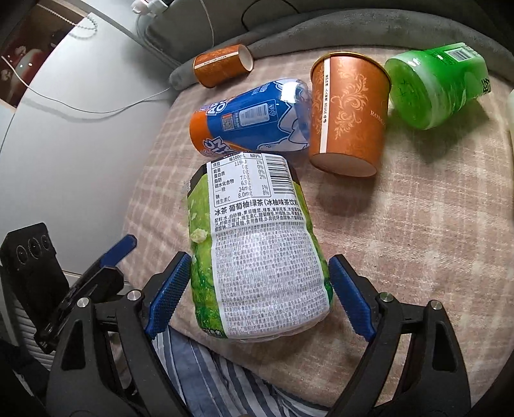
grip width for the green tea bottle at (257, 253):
63 millimeters
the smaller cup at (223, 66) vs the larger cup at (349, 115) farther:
The smaller cup
